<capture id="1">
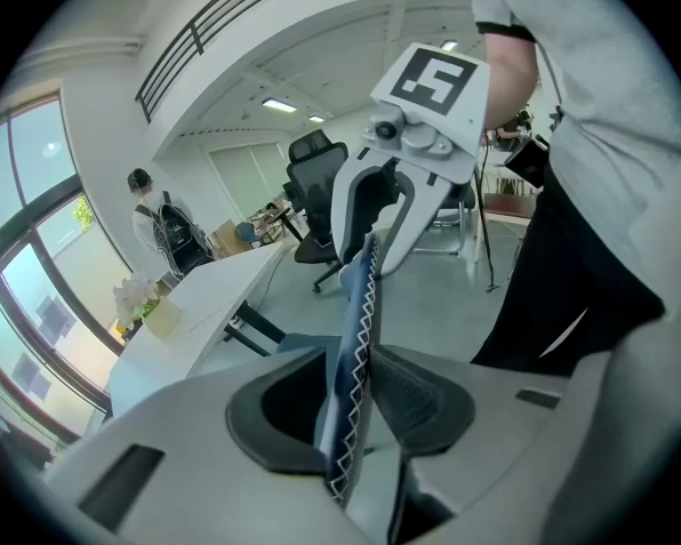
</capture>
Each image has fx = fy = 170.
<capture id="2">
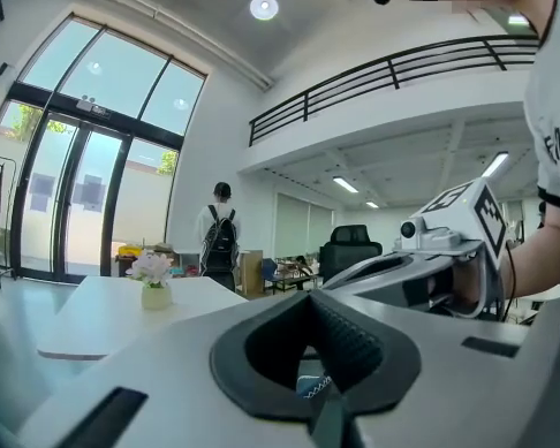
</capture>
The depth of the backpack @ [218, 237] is 177.0 cm.
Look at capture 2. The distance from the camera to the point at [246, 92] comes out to 365.8 cm.
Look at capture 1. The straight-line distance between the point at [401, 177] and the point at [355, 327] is 13.1 cm.
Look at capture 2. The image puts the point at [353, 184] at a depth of 394.0 cm.
